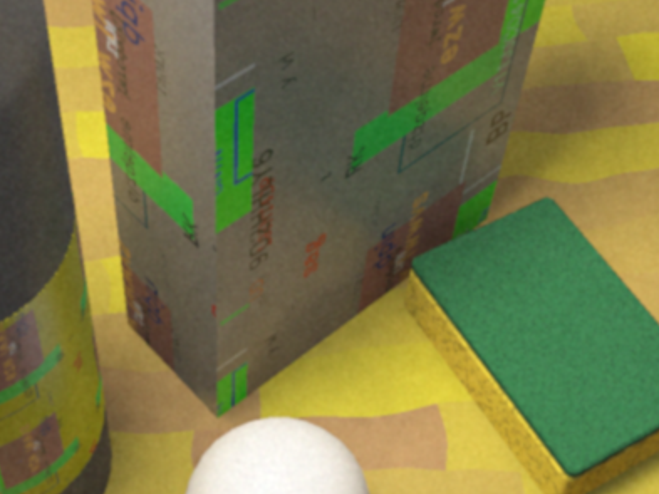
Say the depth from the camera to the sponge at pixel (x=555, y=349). 512 millimeters
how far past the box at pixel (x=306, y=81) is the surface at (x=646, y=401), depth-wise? 102 millimeters
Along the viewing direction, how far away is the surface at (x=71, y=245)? 380 millimeters
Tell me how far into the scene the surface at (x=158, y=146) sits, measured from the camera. 419 millimeters
